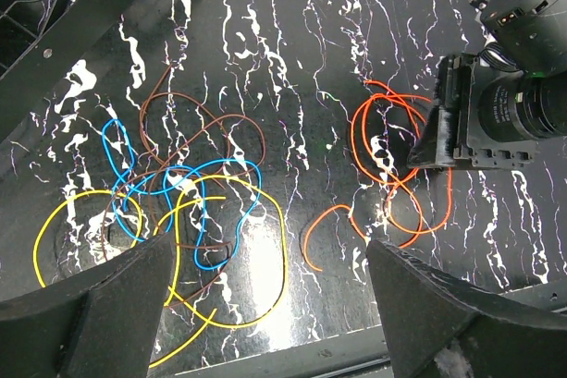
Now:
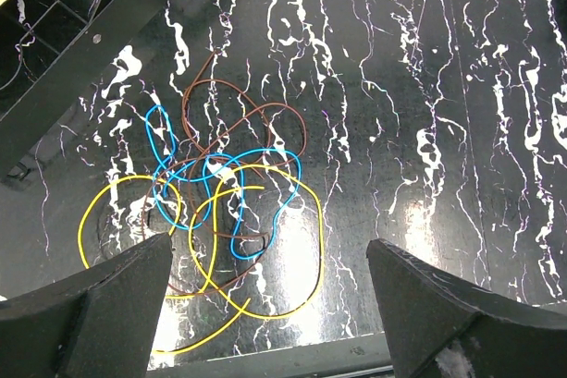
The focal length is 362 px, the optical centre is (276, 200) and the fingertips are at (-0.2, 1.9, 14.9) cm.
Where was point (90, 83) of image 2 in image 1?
[42, 98]
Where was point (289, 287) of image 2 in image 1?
[255, 295]
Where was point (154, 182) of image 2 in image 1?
[114, 196]
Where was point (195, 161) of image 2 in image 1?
[155, 174]
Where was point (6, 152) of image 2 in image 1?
out of view
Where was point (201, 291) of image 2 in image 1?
[166, 304]
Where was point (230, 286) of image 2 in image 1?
[196, 297]
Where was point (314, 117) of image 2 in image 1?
[271, 127]
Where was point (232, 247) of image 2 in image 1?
[196, 258]
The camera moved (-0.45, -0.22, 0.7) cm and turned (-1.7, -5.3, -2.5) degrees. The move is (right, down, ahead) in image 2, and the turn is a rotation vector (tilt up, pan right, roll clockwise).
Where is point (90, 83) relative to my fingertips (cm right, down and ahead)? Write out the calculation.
Same point in image 1: (42, 98)
Lens distortion: small
Without the rotation = (42, 98) rotated by (1.7, 5.3, 2.5) degrees = (90, 83)
Disparity in x = 90 - 90 = 0 px, too small to triangulate
Depth ≈ 31.0 cm
Right of the camera ≈ -16.2 cm
Down from the camera ≈ -10.1 cm
From the fingertips = (right, down, depth) - fingertips = (-16.2, -10.1, 31.0) - (-0.2, 1.9, 14.9) = (-16.0, -12.0, 16.1) cm
If I closed now, would that point be between the fingertips? no
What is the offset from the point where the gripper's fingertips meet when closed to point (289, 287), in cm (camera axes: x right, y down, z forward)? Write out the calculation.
Same point in image 1: (255, 295)
Lens distortion: small
Without the rotation = (255, 295) rotated by (1.7, 5.3, 2.5) degrees = (285, 283)
Disparity in x = 285 - 289 = -4 px, too small to triangulate
Depth ≈ 34.8 cm
Right of the camera = (x - centre x) × depth / focal length = (289 - 276) × 34.8 / 362 = 1.2 cm
Down from the camera = (y - centre y) × depth / focal length = (287 - 200) × 34.8 / 362 = 8.4 cm
From the fingertips = (right, down, depth) - fingertips = (1.2, 8.4, 34.8) - (-0.2, 1.9, 14.9) = (1.4, 6.5, 19.9) cm
If I closed now, would that point be between the fingertips? no
